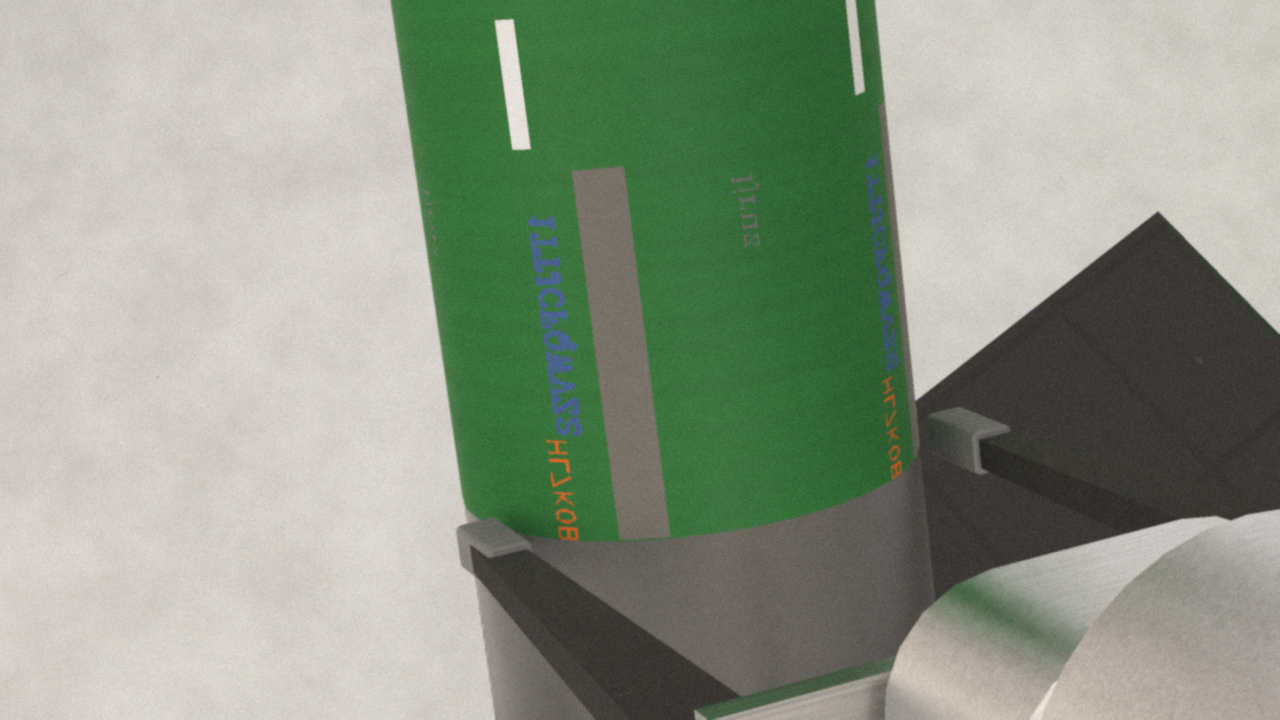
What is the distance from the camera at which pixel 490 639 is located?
1.628 ft

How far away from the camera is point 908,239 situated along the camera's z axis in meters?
1.476

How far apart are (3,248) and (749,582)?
3.562 feet

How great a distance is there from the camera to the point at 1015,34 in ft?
5.006

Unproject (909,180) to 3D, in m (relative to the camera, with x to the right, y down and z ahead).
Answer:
(0.153, -0.102, 1.490)

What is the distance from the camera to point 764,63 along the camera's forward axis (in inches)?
17.56

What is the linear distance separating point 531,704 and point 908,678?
0.479ft

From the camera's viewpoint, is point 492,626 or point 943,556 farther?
point 943,556

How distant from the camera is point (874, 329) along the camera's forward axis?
0.471 meters

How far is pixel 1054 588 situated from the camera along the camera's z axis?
349 mm

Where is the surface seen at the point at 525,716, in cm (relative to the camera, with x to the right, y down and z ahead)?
(-2.1, 6.7, 48.8)

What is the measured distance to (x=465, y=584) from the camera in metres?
1.400

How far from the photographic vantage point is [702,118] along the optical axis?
1.455 feet

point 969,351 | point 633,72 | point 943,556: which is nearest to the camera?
point 633,72

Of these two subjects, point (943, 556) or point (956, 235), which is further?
point (956, 235)

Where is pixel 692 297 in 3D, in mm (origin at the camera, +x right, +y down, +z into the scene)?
(9, -11, 450)

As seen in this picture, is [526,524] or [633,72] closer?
[633,72]

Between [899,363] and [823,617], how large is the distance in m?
0.049

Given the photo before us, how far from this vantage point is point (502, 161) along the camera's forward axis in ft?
1.484

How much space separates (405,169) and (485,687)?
0.309 metres

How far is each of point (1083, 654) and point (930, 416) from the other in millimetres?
187

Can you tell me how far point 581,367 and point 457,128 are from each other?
0.155 ft

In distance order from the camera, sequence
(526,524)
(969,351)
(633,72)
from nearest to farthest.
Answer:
(633,72), (526,524), (969,351)
